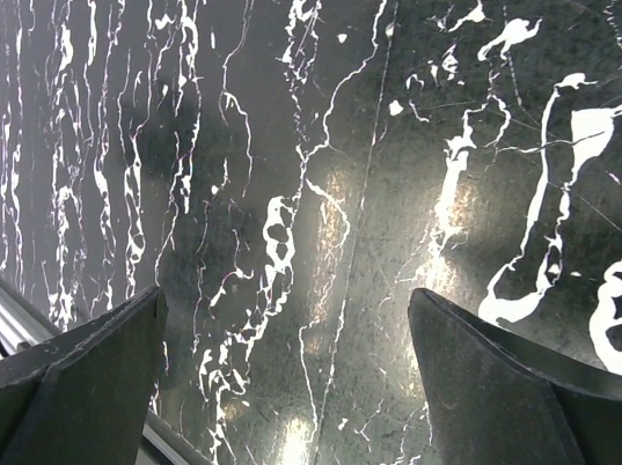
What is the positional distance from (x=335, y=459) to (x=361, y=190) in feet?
0.490

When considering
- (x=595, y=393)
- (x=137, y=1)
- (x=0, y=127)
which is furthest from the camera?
(x=0, y=127)

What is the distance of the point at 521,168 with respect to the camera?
0.594 feet

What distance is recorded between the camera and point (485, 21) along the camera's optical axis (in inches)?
7.31

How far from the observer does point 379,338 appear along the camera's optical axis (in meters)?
0.226

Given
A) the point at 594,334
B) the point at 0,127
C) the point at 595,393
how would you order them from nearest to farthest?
1. the point at 595,393
2. the point at 594,334
3. the point at 0,127

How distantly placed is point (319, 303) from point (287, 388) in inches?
2.36

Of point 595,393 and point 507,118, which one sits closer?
point 595,393

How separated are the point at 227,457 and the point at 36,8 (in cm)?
47.4

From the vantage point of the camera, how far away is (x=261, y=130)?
268 mm

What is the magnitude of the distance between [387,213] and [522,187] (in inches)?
2.39

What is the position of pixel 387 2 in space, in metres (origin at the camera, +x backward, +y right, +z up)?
(-0.212, 0.035, 0.106)

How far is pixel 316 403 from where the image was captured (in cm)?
25.5

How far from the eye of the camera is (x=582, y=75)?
166 mm

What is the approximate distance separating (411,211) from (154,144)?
0.707ft

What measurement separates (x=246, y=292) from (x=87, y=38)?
28.4 cm

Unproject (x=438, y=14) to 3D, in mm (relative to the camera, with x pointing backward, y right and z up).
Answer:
(-197, 55, 94)

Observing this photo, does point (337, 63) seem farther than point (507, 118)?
Yes

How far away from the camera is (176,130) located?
0.320 meters

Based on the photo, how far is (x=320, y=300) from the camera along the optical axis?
0.249m

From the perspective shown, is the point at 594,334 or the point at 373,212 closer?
the point at 594,334

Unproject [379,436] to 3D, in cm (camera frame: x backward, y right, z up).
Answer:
(-23.0, 3.5, -10.4)

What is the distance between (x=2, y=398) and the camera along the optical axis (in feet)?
0.207
